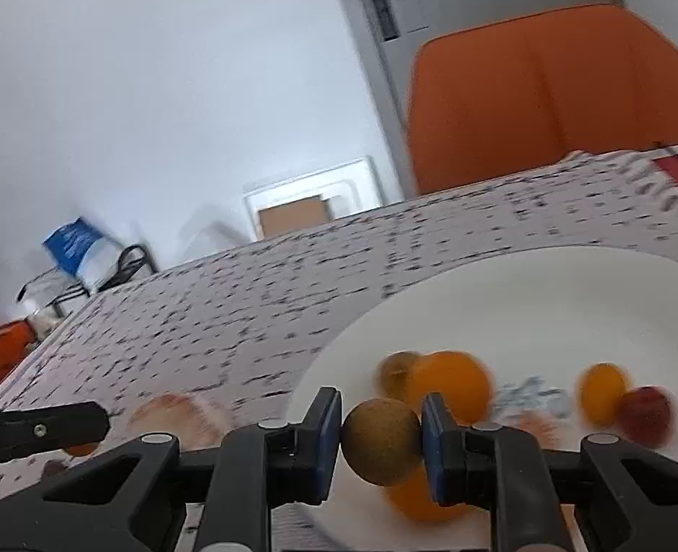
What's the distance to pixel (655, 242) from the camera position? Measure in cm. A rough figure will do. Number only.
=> 32
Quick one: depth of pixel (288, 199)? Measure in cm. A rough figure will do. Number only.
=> 184
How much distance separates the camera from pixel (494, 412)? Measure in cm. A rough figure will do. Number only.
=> 23
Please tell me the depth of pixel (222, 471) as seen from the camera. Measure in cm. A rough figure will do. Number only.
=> 8
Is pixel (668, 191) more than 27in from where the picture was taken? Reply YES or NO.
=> NO
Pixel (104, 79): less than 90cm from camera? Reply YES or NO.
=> NO
